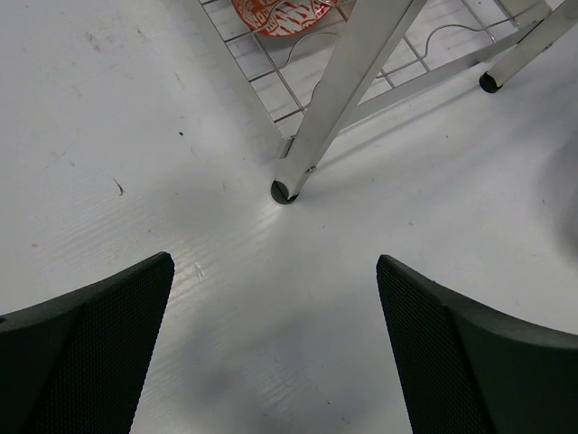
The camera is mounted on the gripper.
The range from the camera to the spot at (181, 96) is 11.8 in.
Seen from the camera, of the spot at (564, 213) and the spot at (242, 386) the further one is the spot at (564, 213).
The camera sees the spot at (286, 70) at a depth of 12.9 in.
